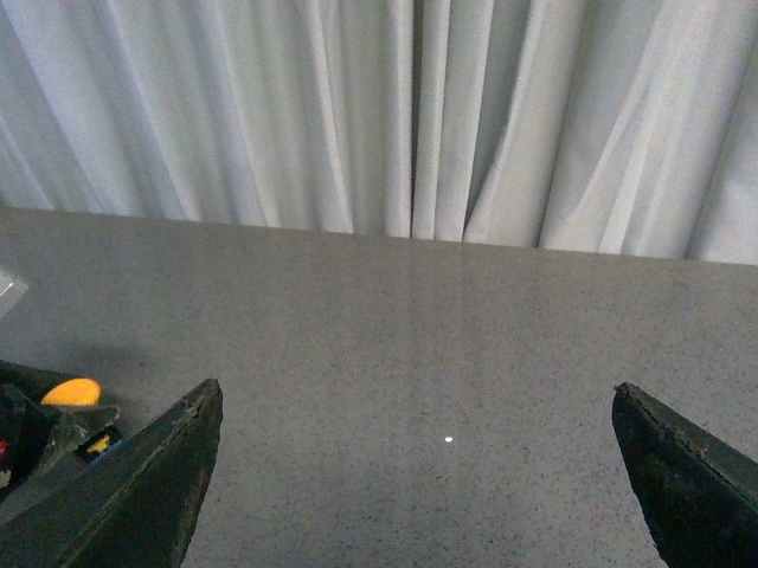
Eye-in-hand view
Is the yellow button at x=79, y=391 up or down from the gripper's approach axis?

Down.

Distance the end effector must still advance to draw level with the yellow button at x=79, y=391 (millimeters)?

Around 177 mm.

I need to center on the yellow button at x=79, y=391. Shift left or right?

Left.

